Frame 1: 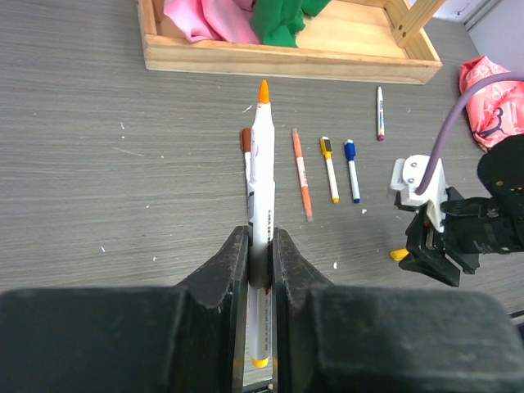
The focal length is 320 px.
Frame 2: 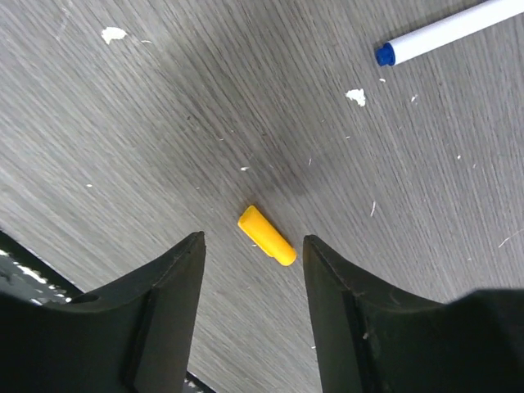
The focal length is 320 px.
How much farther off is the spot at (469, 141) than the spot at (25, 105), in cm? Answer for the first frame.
26.8
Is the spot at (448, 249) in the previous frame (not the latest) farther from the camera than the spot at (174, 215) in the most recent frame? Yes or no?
yes
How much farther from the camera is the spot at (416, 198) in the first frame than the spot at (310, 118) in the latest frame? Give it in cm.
15.2
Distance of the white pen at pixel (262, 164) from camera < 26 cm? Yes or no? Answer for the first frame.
yes
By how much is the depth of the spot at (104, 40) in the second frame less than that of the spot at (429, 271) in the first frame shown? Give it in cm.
27.8
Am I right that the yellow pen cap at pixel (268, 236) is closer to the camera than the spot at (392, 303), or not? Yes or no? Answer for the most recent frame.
no
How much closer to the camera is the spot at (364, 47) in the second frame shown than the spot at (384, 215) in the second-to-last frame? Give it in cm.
37.1
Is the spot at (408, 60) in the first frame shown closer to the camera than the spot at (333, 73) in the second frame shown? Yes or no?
no
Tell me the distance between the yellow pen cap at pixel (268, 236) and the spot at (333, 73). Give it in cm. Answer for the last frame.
8.7
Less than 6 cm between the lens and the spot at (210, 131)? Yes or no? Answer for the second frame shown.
no
